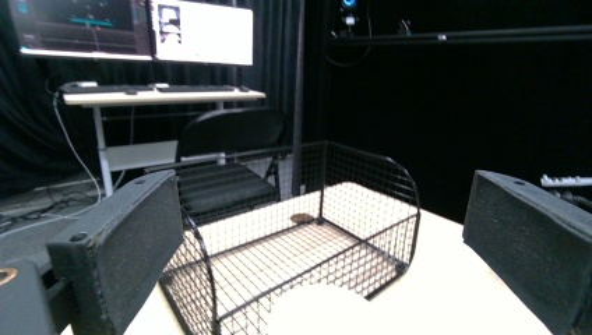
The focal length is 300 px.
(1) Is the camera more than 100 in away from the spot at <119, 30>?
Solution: no
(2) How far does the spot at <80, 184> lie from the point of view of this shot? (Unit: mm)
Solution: The depth is 1987 mm.
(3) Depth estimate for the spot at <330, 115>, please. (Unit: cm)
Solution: The depth is 176.3 cm.
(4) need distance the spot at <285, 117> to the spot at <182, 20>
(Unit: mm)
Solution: I get 1138 mm.
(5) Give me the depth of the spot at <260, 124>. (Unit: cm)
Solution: Close to 112.4 cm.
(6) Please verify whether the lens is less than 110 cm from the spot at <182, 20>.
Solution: no
